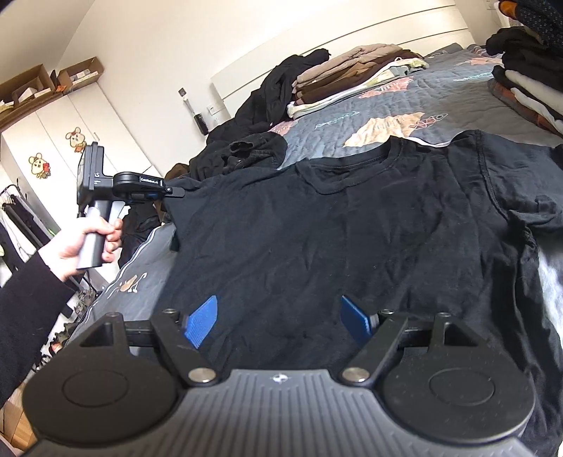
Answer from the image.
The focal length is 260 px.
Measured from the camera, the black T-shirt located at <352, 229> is 0.343 m away.
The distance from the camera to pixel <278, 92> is 1.169 m.
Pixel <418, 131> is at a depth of 0.479 m.
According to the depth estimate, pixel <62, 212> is 1.549 m from the camera.
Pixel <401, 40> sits 1.077 m from the camera.
